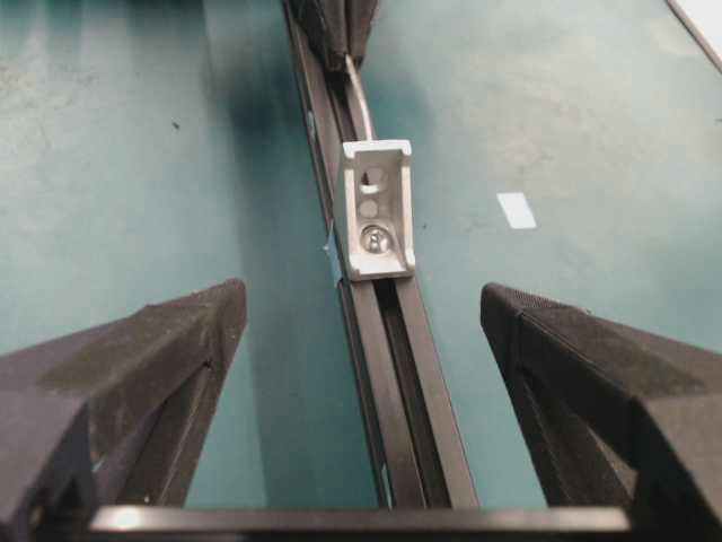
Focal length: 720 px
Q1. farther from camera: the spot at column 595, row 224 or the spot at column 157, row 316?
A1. The spot at column 595, row 224

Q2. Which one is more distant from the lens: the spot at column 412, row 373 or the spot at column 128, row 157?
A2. The spot at column 128, row 157

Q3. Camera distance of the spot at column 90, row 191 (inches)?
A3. 10.1 in

